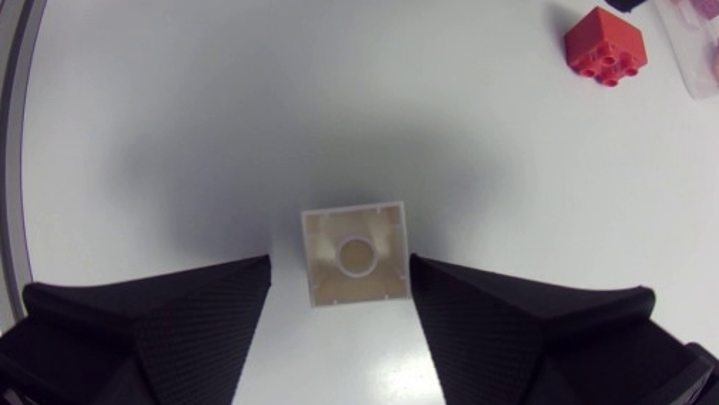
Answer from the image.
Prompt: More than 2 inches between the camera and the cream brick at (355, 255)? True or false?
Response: True.

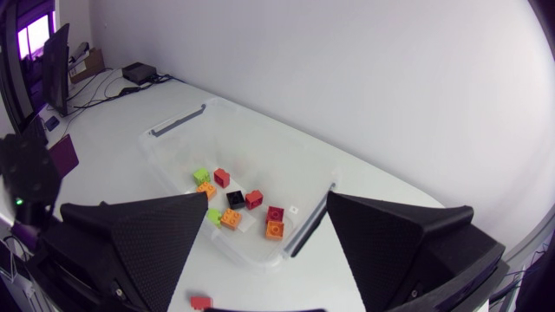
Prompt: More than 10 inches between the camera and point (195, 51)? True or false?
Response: True.

